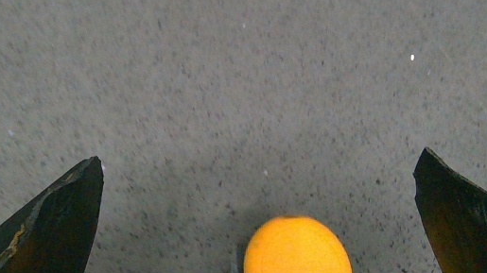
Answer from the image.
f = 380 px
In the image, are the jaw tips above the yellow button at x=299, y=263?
Yes

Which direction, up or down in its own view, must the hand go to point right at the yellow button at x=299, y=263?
Down

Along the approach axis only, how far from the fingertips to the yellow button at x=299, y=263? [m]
~0.008 m

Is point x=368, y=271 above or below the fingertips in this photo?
Below

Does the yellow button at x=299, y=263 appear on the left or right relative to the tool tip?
Right

